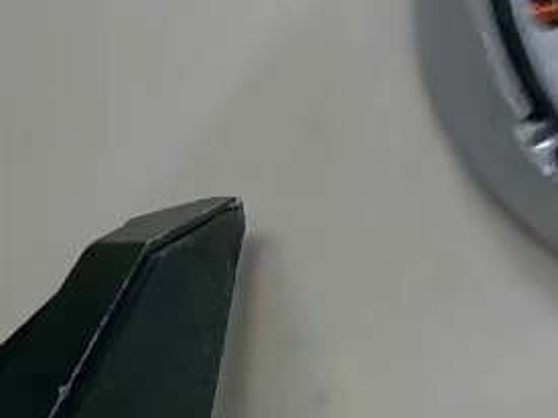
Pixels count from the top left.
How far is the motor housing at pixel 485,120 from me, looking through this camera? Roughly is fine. 11 centimetres
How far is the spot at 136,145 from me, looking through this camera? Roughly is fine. 11 centimetres
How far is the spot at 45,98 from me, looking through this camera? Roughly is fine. 11 centimetres
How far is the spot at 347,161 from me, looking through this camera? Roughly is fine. 11 centimetres
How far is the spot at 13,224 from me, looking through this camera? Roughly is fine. 11 centimetres
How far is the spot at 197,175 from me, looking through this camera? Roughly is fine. 11 centimetres
